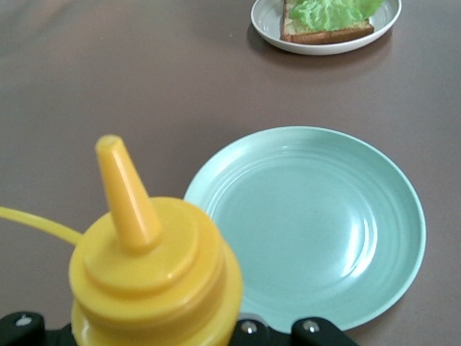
Suppose the photo is turned upside down. Does the yellow squeeze bottle at (x=155, y=277) end up nearer the bottom than the nozzle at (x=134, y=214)?

no

Suppose the picture is rotated 270 degrees counterclockwise. Is the nozzle then in the bottom or top half?

top

